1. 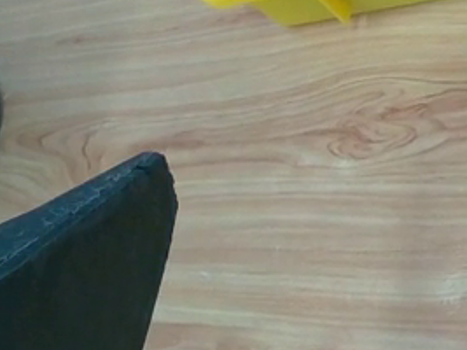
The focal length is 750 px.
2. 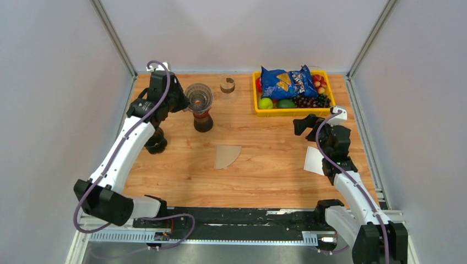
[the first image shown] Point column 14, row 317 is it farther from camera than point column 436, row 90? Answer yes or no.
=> no
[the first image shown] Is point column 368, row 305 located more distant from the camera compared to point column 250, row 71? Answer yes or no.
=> no
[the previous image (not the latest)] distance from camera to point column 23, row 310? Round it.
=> ~10 centimetres
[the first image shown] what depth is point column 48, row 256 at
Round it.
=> ~11 centimetres
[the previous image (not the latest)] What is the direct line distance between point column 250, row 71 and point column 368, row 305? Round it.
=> ~15 centimetres
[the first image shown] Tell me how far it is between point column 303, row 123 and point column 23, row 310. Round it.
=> ~29 centimetres
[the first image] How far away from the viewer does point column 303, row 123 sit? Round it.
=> ~38 centimetres
